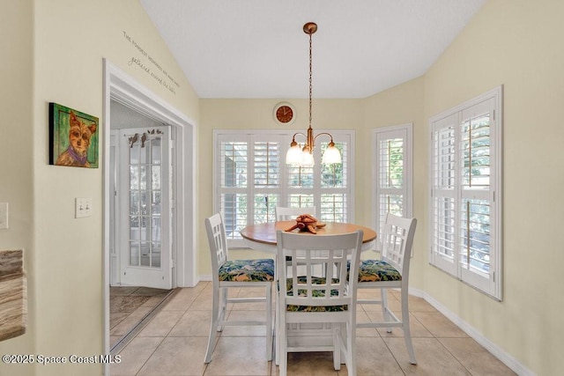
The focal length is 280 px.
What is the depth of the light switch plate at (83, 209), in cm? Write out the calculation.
Edge pixels: (82, 197), (82, 218)
Physical size ≈ 11.9 cm
Apparent size = 218 - 197 = 21 px
Distance from the camera = focal length × physical size / apparent size = 280 × 11.9 / 21 = 158.7 cm
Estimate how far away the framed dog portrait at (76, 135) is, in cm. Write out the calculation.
Edge pixels: (64, 105), (64, 166)
Physical size ≈ 32.9 cm
Apparent size = 166 - 105 = 61 px
Distance from the camera = focal length × physical size / apparent size = 280 × 32.9 / 61 = 151.0 cm
